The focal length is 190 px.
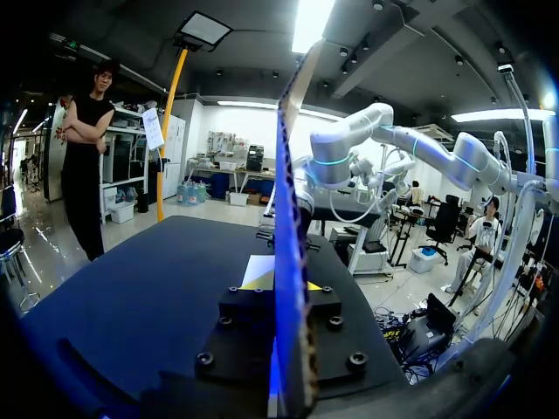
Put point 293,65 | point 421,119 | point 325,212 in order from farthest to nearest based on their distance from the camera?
point 421,119
point 293,65
point 325,212

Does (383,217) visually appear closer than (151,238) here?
No

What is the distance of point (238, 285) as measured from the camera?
1.192 feet

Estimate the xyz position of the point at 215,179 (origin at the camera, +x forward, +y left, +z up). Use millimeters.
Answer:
(4244, 1588, 616)

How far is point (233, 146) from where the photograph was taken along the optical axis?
4.61m

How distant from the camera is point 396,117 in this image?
412.2 cm

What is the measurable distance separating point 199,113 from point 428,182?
7.26m

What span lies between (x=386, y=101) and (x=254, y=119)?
3.70m

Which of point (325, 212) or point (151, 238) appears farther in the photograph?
point (325, 212)

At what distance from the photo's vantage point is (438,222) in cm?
224.1

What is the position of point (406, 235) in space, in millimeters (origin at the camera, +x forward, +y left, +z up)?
(1885, -1558, -379)

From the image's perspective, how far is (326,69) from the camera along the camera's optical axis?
3168 mm

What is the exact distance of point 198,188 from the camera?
350.9 centimetres

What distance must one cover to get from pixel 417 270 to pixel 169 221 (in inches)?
104.79

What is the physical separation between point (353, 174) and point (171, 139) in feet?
12.51

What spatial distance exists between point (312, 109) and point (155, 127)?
434.7cm

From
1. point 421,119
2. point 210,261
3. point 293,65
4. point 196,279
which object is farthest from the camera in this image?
point 421,119

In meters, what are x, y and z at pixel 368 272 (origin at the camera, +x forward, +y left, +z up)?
(1.690, -0.914, -0.715)

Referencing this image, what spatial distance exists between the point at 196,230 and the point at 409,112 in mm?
5910

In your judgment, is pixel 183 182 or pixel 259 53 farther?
pixel 183 182

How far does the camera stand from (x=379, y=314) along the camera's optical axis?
1.16 meters

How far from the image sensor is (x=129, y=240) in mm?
425

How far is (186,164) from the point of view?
4134 mm
